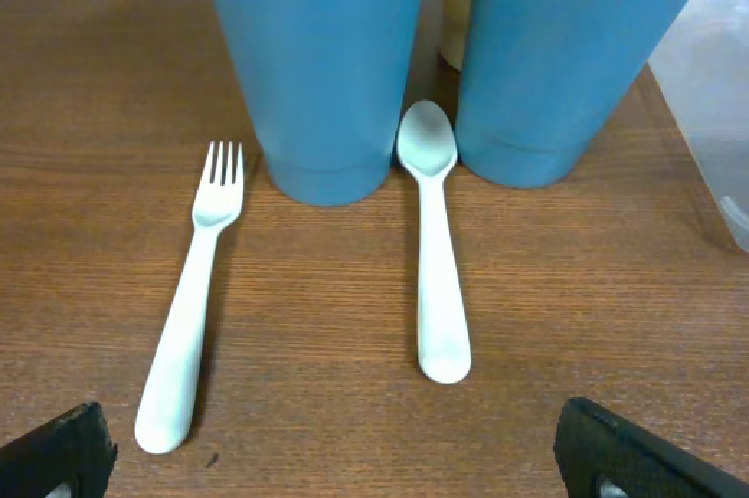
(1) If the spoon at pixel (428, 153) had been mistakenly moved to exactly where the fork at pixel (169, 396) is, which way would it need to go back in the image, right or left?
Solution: right
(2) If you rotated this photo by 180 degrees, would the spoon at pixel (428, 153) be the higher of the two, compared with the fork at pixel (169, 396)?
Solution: no
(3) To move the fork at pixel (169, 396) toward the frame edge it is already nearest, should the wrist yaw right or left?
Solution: right
